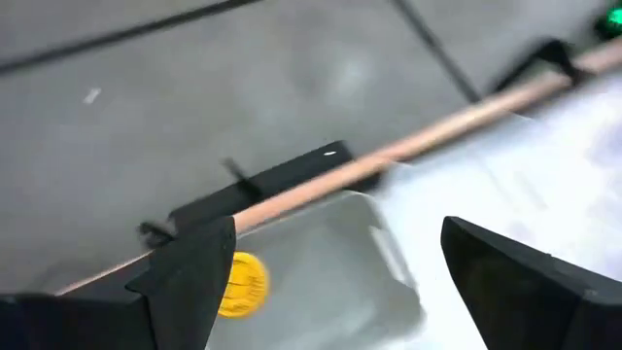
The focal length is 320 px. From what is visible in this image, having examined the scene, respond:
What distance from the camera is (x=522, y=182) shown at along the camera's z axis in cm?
41.5

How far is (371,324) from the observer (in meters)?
0.342

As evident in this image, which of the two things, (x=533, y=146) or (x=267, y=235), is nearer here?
(x=267, y=235)

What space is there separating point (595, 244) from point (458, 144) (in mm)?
208

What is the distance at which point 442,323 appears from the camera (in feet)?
1.138

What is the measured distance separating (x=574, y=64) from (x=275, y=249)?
475 mm

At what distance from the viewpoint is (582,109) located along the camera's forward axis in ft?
1.522

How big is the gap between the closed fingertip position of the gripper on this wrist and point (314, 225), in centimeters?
26.2

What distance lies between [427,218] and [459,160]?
9.5cm

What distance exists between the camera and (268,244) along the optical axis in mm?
357

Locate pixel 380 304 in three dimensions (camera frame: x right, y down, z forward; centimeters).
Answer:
(7.5, 14.1, 34.9)

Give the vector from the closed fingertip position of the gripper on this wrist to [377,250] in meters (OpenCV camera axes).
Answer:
(0.066, 0.066, 0.260)

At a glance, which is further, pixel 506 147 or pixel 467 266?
pixel 506 147

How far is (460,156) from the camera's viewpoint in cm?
42.0

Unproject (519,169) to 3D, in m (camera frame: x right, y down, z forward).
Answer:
(0.278, -0.012, 0.421)

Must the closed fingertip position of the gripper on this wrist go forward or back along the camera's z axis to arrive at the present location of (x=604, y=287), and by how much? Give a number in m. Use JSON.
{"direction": "back", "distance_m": 0.049}

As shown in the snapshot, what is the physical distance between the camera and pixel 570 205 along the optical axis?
1.342 feet

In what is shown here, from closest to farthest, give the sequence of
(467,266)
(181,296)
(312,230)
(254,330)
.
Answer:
1. (181,296)
2. (467,266)
3. (254,330)
4. (312,230)

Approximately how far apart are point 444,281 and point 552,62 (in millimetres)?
366

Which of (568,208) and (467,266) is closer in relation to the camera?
(467,266)

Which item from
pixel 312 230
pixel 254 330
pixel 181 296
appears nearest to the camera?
pixel 181 296

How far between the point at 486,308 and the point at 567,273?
0.024 meters

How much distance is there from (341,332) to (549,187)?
334 mm

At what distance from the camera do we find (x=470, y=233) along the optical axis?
90mm

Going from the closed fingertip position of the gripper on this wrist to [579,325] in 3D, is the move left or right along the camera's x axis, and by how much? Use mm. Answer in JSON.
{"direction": "right", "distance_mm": 40}

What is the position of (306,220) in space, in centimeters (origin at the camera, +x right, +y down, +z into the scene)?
(-0.7, 4.8, 36.0)

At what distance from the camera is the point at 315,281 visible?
35.1 cm
